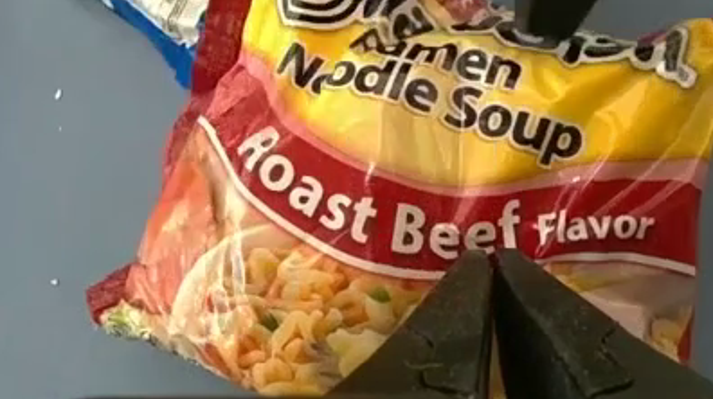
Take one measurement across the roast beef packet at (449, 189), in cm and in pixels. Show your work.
Real span: about 10.4 cm
Opposite edges: (175, 124), (697, 249)
Apparent span = sqrt((697 - 175)^2 + (249 - 124)^2) = 537 px
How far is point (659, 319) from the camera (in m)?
0.103
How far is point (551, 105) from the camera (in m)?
0.104
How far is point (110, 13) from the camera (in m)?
0.187
